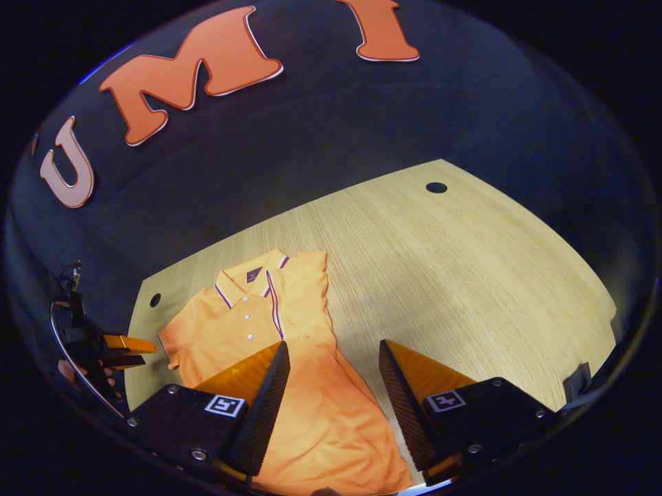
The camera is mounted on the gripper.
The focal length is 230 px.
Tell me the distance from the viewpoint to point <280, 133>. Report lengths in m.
0.383 m or so.
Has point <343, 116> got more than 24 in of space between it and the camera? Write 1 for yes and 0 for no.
0
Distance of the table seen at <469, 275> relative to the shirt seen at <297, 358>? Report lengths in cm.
My estimate is 28.9 cm.
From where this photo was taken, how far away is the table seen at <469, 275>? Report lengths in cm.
29.2 cm, roughly.
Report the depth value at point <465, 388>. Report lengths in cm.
Roughly 6.1 cm.
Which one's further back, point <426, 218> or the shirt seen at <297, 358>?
Point <426, 218>.
